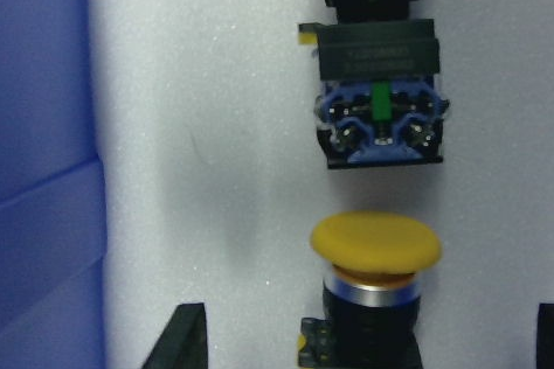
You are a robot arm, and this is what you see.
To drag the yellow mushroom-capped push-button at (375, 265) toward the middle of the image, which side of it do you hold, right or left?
Left.
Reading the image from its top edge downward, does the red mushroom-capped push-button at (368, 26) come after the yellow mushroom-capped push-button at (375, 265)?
No.
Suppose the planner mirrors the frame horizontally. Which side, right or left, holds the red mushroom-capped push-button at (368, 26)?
Left.
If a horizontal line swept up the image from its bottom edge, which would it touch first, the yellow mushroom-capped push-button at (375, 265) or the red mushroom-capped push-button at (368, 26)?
The yellow mushroom-capped push-button.
